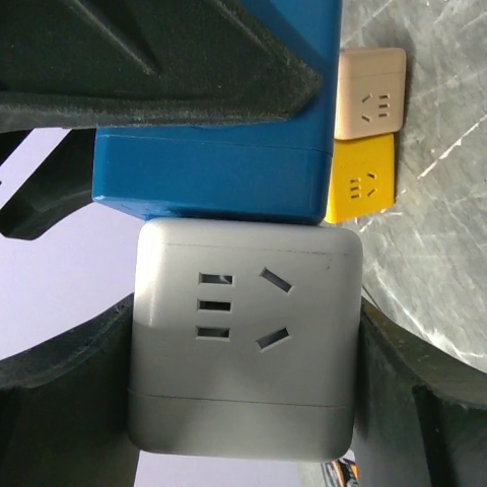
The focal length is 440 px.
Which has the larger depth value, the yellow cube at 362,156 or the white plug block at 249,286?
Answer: The yellow cube
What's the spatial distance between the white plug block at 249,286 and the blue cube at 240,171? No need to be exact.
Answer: 27 millimeters
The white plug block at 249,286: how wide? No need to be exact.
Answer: 54 millimeters
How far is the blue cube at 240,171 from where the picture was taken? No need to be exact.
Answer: 105 millimeters
